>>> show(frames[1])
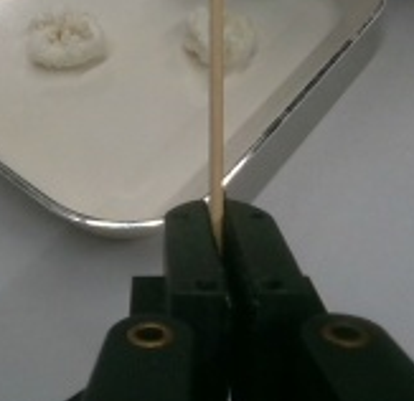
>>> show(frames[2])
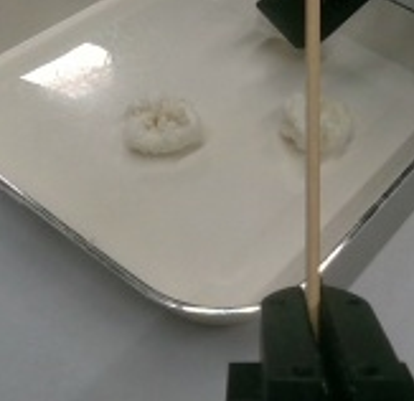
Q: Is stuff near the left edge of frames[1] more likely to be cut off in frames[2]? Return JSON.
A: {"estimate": "no"}
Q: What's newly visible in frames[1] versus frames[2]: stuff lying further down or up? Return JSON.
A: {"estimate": "down"}
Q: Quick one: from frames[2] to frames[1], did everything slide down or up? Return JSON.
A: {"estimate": "up"}
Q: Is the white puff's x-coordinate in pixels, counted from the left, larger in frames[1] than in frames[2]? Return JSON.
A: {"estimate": "no"}
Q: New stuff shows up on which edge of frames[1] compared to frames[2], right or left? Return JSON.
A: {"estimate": "right"}
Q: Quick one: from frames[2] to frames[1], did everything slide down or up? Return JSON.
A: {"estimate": "up"}
